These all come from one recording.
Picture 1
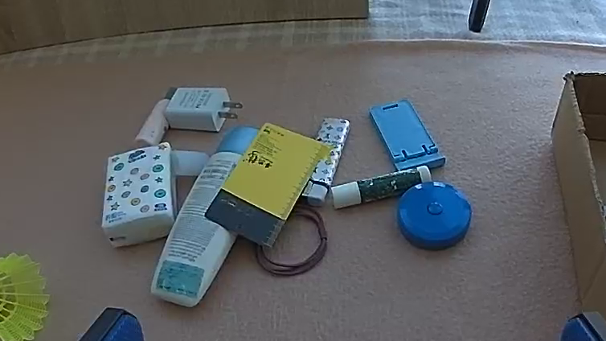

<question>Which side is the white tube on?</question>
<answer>left</answer>
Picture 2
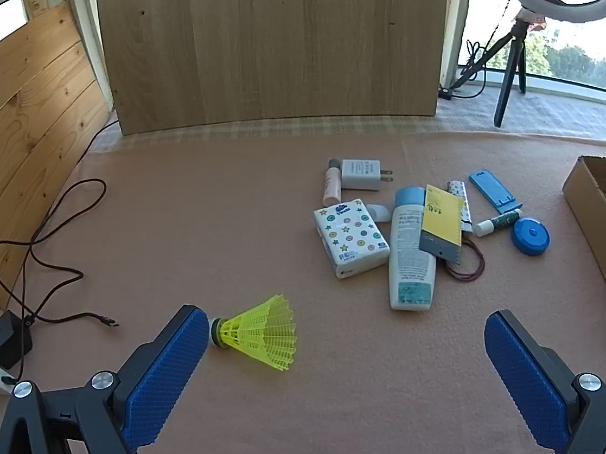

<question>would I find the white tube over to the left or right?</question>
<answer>right</answer>
